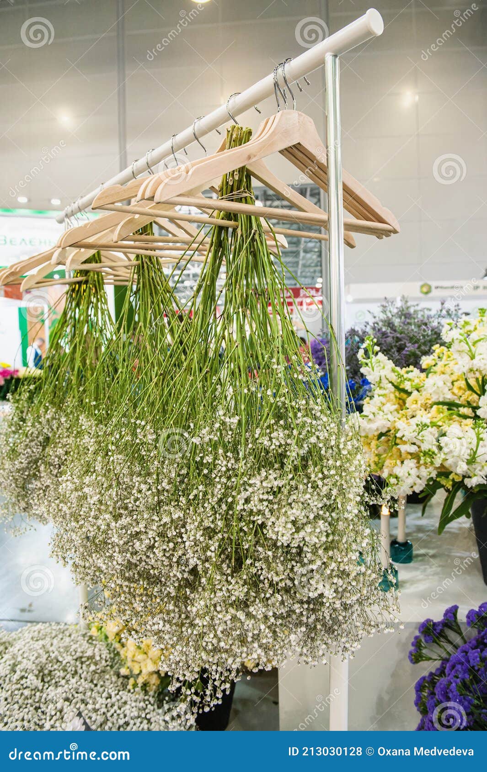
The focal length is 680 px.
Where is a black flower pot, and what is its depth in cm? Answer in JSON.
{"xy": [217, 714], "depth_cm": 169.2}
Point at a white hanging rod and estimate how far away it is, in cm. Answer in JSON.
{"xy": [243, 101], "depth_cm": 120.3}
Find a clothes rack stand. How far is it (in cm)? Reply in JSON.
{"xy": [338, 284], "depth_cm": 114.0}
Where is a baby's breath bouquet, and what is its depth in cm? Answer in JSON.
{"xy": [223, 478], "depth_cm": 103.4}
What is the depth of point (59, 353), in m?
1.745
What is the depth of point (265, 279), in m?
1.124
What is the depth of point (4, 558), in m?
2.536
